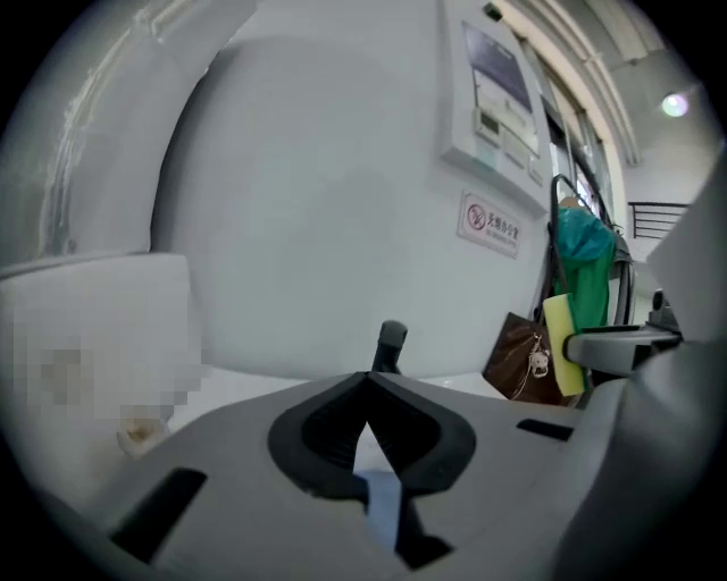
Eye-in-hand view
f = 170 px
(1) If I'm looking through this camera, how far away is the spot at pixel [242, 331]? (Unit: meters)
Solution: It's roughly 0.307 m from the lens.
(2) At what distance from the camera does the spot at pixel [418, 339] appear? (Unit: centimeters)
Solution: I'd say 39.8 cm.
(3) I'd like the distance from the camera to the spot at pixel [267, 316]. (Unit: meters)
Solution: It's 0.316 m away.
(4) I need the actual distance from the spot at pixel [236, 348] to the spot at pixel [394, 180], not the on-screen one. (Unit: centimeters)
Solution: About 49.0 cm apart.
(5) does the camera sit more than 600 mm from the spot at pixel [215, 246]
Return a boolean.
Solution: false
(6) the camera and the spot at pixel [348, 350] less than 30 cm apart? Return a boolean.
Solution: false
